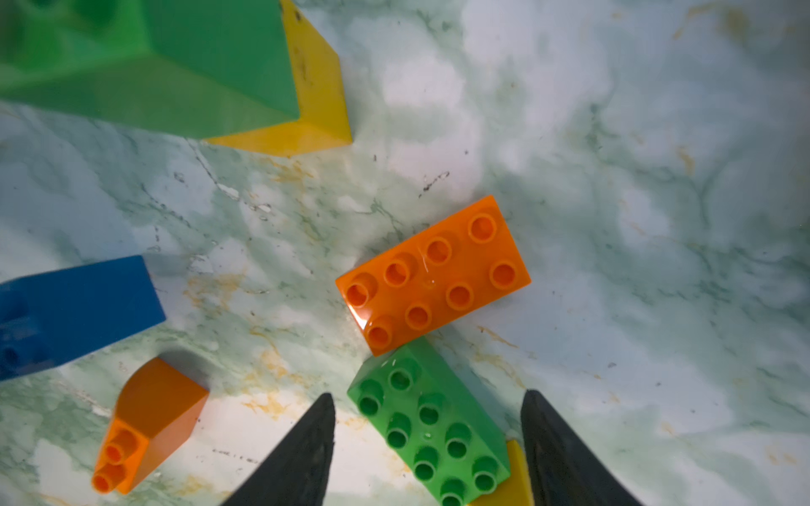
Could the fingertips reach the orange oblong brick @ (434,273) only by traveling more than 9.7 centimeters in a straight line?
No

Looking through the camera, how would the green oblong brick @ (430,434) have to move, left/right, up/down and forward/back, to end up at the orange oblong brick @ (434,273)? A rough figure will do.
Right: 0 centimeters; up: 6 centimeters; back: 1 centimeter

